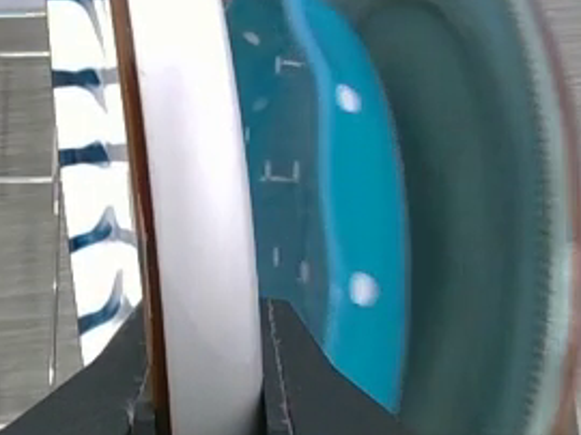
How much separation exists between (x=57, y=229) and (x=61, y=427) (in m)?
0.321

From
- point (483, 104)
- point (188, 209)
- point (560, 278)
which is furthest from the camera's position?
point (483, 104)

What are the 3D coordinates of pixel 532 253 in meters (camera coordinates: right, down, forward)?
(0.052, 0.008, 0.187)

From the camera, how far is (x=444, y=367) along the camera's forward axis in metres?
0.222

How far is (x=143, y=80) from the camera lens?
0.089 m

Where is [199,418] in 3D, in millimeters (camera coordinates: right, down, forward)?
(-10, 22, 90)

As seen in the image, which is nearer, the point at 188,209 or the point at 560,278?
the point at 188,209

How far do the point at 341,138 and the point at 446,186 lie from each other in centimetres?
3.9

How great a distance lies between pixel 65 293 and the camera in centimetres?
38.8

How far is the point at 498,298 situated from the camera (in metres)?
0.201

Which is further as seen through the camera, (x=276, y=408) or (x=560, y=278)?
(x=560, y=278)

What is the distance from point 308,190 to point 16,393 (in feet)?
0.754

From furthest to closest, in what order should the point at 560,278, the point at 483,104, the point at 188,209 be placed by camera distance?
the point at 483,104 > the point at 560,278 > the point at 188,209

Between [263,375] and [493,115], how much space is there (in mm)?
123

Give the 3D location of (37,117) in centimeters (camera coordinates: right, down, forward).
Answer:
(-12.3, -4.9, 40.3)

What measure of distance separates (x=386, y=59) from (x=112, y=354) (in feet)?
0.575

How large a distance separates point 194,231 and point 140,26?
0.023 meters

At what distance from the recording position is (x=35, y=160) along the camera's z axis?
0.399 metres

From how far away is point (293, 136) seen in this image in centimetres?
21.5

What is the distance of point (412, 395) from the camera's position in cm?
23.3

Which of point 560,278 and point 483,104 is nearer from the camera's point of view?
point 560,278

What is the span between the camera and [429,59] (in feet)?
0.789

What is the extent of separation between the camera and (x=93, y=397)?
95 millimetres
